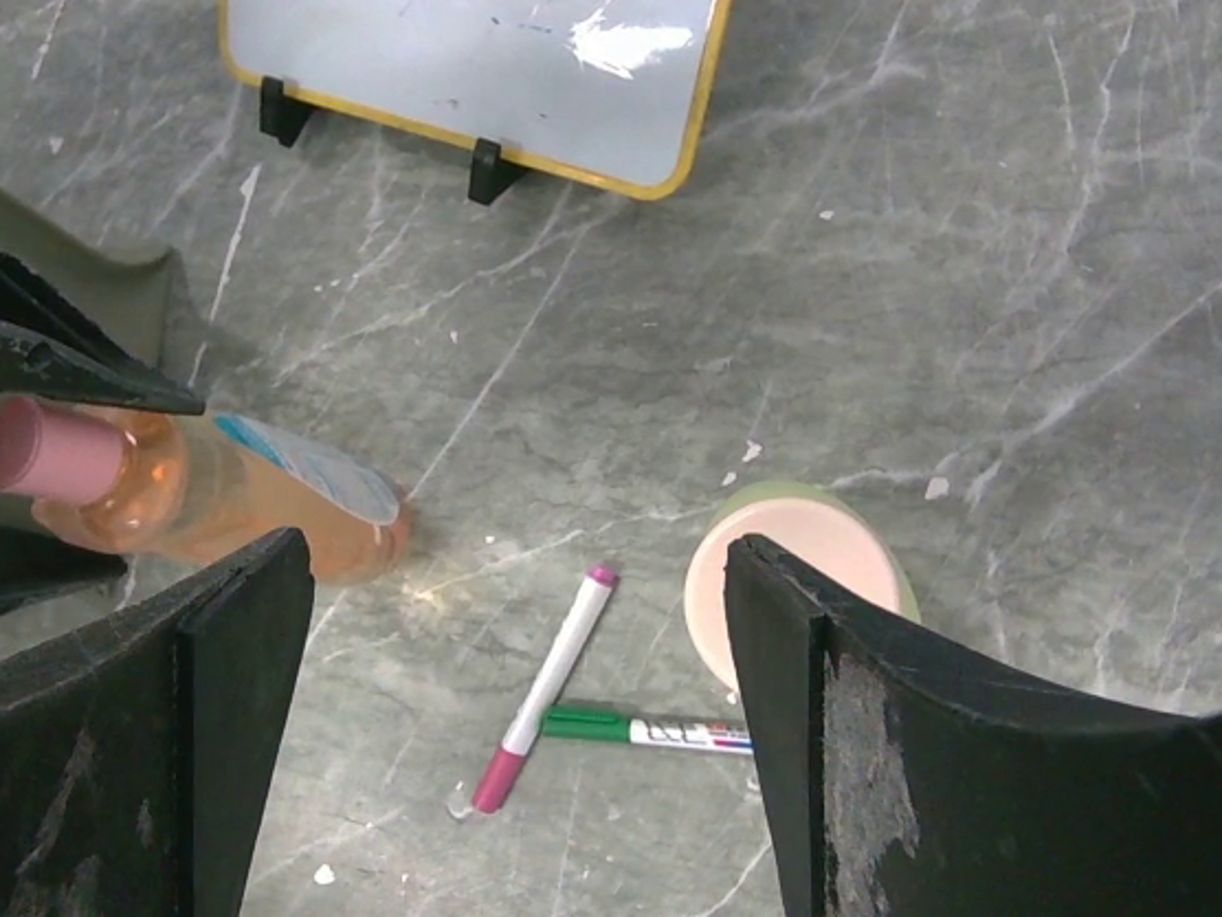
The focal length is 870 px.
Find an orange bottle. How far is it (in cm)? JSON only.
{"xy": [121, 482], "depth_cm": 28.2}
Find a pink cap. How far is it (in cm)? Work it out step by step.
Position in the image: (42, 449)
Opposite edges: (42, 497), (64, 409)
Size in the image = √((64 − 42)² + (497 − 409)²) = 91 px
Real size ≈ 2.8 cm
Distance from the camera = focal length × real size ÷ size in the image = 870 × 2.8 ÷ 91 = 26.8 cm
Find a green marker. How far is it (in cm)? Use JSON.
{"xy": [565, 722], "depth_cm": 38.1}
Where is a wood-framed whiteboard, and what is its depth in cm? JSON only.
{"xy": [550, 40], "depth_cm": 39.9}
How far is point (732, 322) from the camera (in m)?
0.402
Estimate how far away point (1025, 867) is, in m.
0.063
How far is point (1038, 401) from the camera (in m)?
0.352
